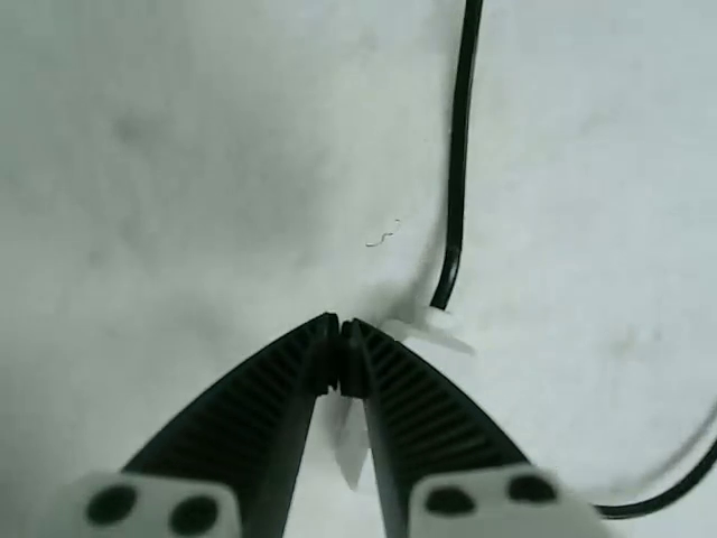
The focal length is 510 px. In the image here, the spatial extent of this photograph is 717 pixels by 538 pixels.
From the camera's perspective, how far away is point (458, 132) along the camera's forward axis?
0.176m

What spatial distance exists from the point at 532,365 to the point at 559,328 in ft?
0.058

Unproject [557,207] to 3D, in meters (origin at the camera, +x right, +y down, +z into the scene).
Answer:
(0.076, -0.020, 0.189)

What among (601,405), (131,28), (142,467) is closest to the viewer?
(142,467)

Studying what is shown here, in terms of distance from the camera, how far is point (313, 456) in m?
0.179

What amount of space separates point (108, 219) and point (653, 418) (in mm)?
218

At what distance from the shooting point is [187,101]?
15.8cm

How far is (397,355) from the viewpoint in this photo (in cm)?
11.3

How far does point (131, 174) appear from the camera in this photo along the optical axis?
0.154 metres

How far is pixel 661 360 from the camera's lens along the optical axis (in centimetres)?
20.6

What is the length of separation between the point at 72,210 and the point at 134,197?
0.017 m

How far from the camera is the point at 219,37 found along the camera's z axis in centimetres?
15.6

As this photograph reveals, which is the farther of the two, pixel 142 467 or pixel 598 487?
pixel 598 487

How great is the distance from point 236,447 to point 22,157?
111mm

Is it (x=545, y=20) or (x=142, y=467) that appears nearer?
(x=142, y=467)

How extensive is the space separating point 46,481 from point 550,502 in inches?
6.01

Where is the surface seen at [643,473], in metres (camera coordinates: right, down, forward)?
(0.120, 0.087, 0.210)

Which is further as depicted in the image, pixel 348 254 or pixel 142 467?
pixel 348 254

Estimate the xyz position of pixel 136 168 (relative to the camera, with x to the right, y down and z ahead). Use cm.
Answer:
(-6.5, -2.8, 15.5)

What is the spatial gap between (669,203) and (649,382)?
0.072 metres

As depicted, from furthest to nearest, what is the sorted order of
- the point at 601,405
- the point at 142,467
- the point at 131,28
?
the point at 601,405, the point at 131,28, the point at 142,467

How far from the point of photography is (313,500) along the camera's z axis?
0.590ft

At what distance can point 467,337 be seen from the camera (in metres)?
0.191
